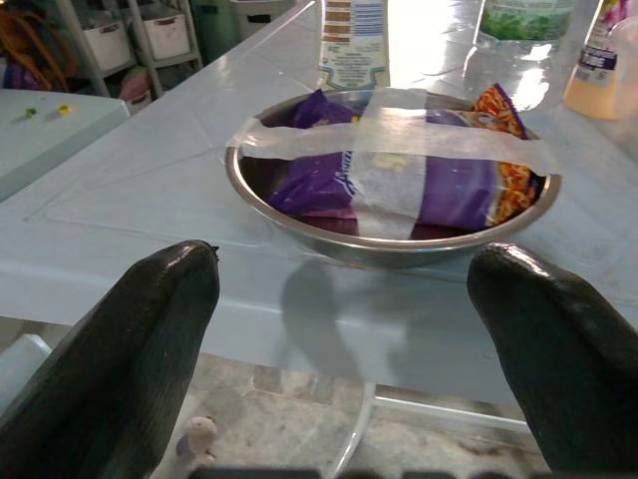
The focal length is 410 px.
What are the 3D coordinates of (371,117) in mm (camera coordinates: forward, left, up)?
(221, -26, 67)

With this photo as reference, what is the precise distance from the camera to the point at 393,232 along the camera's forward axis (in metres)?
0.180

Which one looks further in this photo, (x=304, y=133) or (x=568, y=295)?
(x=304, y=133)

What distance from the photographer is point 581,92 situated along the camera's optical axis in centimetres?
31.5

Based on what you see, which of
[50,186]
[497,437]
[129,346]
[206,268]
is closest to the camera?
[129,346]

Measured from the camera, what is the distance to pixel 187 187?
9.96 inches

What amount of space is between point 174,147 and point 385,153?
0.572ft

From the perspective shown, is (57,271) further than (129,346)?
Yes

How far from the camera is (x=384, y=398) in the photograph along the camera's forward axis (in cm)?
91.1

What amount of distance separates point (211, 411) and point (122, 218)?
79.6 centimetres

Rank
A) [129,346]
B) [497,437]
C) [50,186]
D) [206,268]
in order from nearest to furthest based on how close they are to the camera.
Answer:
[129,346]
[206,268]
[50,186]
[497,437]

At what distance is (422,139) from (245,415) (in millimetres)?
855

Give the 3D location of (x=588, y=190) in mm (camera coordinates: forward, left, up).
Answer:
(238, -156, 29)

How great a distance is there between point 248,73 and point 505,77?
24.5 cm

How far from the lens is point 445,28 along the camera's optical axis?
21.85 inches

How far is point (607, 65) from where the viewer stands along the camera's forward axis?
0.973ft

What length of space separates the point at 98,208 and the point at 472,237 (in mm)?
211

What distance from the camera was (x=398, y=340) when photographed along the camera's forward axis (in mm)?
168

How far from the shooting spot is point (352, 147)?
0.646 feet

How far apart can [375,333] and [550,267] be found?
0.328 ft

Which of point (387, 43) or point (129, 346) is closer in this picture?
point (129, 346)

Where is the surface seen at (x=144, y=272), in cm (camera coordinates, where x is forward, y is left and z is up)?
(7.6, 3.3, -0.6)

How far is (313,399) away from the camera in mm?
919
